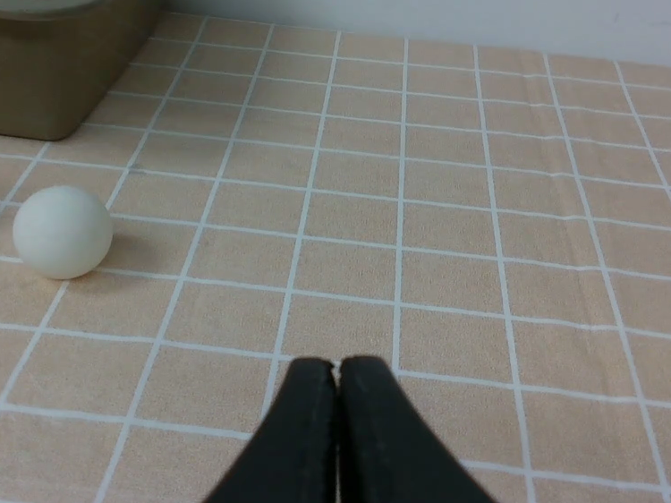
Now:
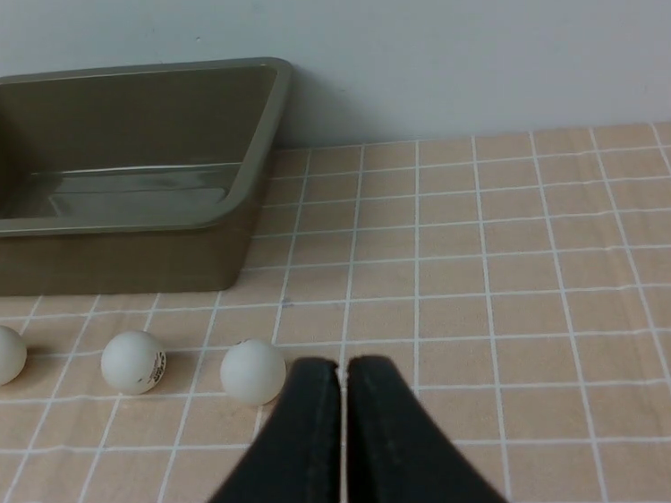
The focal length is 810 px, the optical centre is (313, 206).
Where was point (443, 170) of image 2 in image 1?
[365, 66]
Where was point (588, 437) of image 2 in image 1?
[510, 382]
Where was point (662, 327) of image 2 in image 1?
[615, 268]
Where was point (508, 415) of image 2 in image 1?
[407, 341]
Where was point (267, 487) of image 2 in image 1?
on the gripper
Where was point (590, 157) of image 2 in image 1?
[540, 81]
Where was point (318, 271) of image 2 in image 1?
[187, 141]
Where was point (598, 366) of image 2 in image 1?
[532, 300]
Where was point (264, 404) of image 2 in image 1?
[72, 281]
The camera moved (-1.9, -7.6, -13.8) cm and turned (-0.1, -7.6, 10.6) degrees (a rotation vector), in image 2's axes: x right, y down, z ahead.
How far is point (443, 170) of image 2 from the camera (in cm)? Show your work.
Same point in image 1: (365, 66)
Lens distortion: small
With the camera's turn undone = (365, 66) rotated by (0.1, 7.6, -10.6) degrees = (446, 45)
Parallax in y = 45 − 170 = -125 px
Pixels from centre = 45 − 206 = -161 px
Depth = (focal length × move down − pixels from centre × move ahead) / parallax = (810 × (-7.6) − (-161) × (-13.8)) / (-125) = (-6156 − 2221.8) / (-125) = -8377.8 / (-125) = 67.0 cm
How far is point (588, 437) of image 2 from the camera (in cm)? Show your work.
Same point in image 1: (510, 382)
Lens distortion: small
With the camera's turn undone = (510, 382) rotated by (0.1, 7.6, -10.6) degrees = (658, 337)
Parallax in y = 337 − 437 = -100 px
Pixels from centre = 337 − 206 = 131 px
Depth = (focal length × move down − pixels from centre × move ahead) / parallax = (810 × (-7.6) − 131 × (-13.8)) / (-100) = (-6156 − (-1807.8)) / (-100) = -4348.2 / (-100) = 43.5 cm
